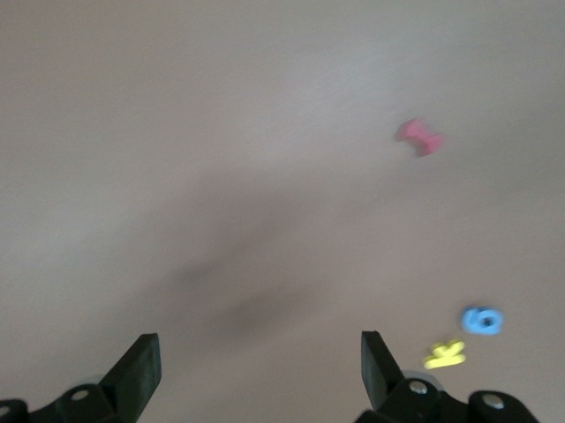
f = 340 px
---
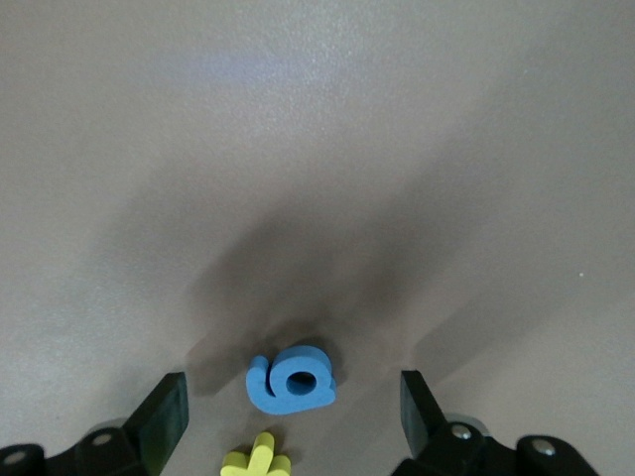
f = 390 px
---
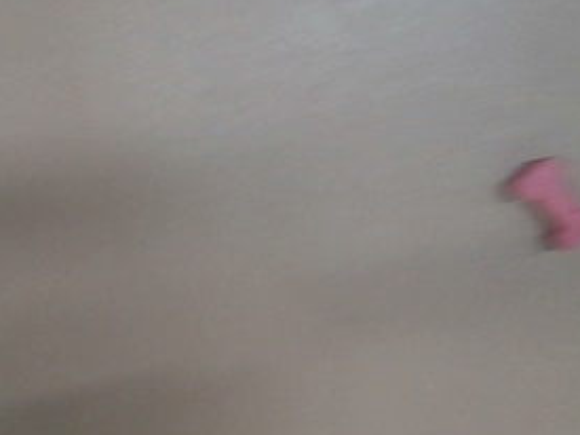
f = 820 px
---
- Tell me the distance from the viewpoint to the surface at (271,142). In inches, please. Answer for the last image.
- Approx. 11.1 inches.
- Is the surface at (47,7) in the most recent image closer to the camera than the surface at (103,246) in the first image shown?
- Yes.
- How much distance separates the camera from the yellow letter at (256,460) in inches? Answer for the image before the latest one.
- Approx. 6.1 inches.
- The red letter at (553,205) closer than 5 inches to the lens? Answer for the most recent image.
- No.
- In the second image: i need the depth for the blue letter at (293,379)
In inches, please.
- Approx. 5.9 inches.
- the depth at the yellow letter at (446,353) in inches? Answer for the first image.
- Approx. 12.7 inches.
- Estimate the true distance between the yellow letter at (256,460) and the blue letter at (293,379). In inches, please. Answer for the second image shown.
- Approx. 1.5 inches.
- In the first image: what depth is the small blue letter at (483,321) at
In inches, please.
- Approx. 12.6 inches.
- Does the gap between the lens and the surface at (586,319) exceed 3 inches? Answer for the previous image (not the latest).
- Yes.
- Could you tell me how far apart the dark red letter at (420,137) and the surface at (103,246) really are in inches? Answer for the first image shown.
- Approx. 11.6 inches.
